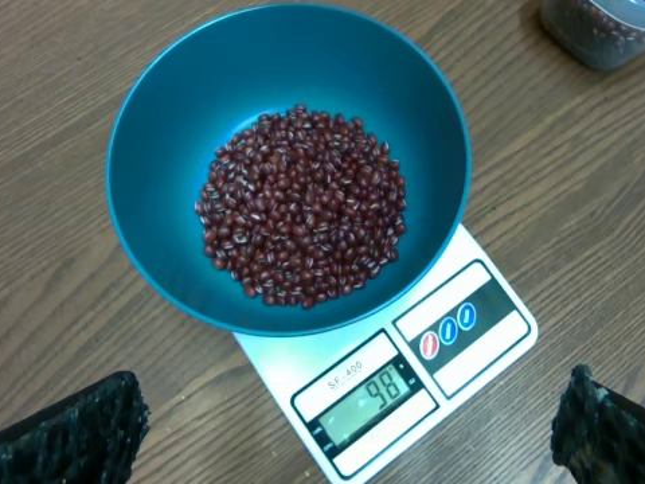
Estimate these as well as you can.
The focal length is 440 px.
deeper object, the surface at (312,398) vs the surface at (618,156)	the surface at (618,156)
deeper object, the surface at (47,362) vs the surface at (504,36)	the surface at (504,36)
the surface at (566,145) depth (from camera)	12 inches
spatial distance the surface at (624,59) to the surface at (504,36)	3 inches
estimated depth of the surface at (75,179)	13 inches
distance the surface at (566,145) to the surface at (312,398)	10 inches
lens-to-surface at (624,59) distance	12 inches
d(the surface at (75,179), the surface at (618,156))	15 inches
